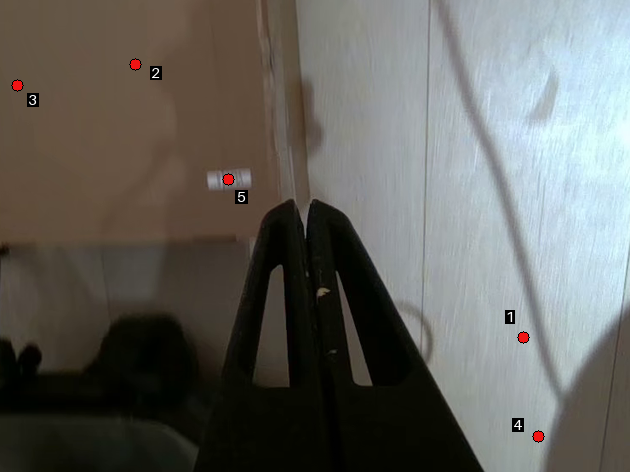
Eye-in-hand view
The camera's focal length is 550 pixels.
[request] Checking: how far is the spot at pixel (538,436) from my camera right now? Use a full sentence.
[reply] Seen from the camera, the spot at pixel (538,436) lies at a depth of 656 mm.
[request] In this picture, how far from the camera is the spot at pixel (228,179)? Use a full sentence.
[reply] The camera sees the spot at pixel (228,179) at a depth of 483 mm.
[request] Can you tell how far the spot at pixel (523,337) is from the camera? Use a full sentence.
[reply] The z-distance from the camera to the spot at pixel (523,337) is 630 mm.
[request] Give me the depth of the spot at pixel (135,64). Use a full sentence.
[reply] The spot at pixel (135,64) sits 482 mm from the camera.
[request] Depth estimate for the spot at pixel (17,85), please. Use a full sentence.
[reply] The spot at pixel (17,85) appears at a camera distance of 503 mm.
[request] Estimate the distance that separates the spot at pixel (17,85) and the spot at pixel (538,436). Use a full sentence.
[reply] The actual distance between the spot at pixel (17,85) and the spot at pixel (538,436) is close to 677 mm.
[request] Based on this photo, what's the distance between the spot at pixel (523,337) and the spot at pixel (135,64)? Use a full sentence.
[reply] The segment joining the spot at pixel (523,337) and the spot at pixel (135,64) has a length of 495 mm.
